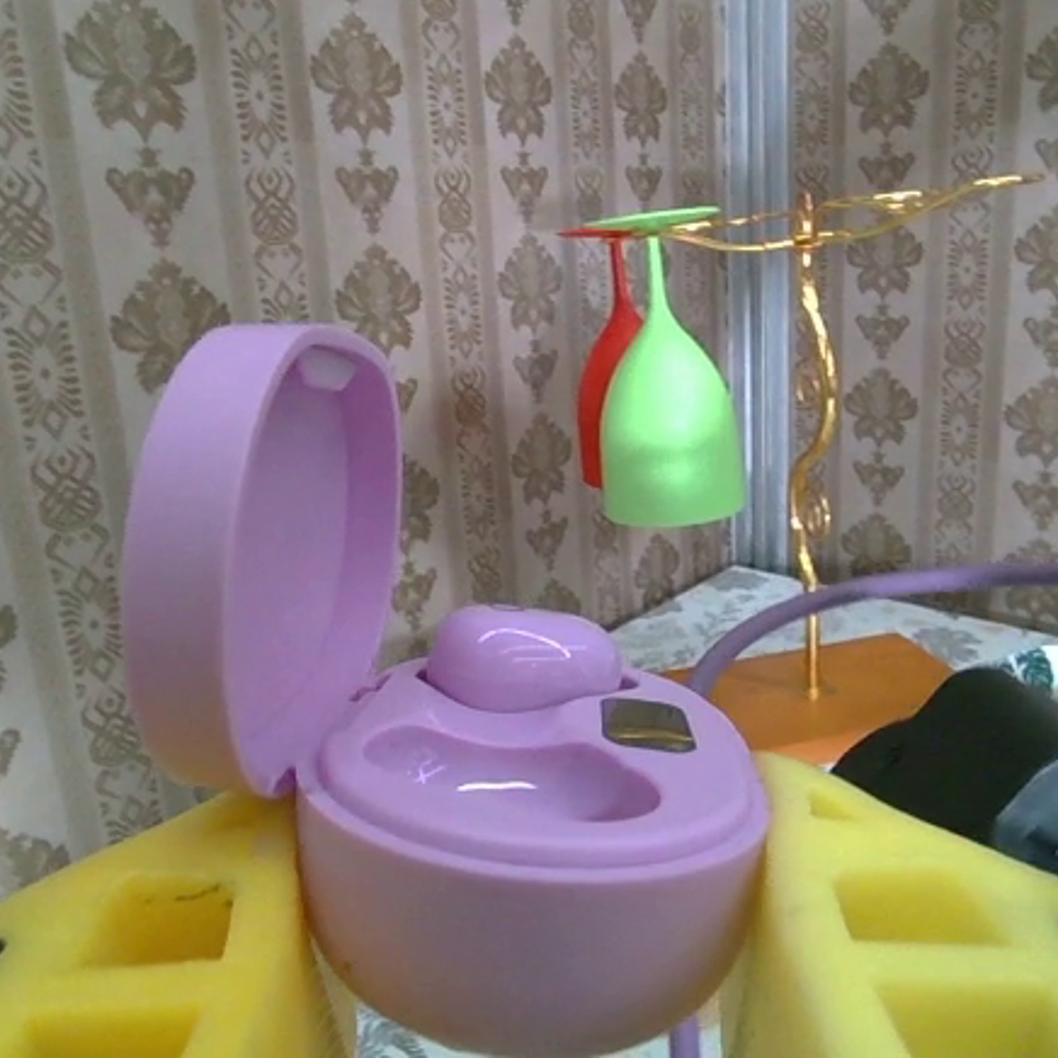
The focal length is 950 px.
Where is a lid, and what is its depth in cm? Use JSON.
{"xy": [258, 552], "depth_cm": 8.5}
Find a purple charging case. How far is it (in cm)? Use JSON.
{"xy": [537, 852], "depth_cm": 6.2}
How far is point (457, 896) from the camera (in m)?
0.062
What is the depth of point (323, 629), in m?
0.101
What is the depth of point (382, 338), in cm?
61.6
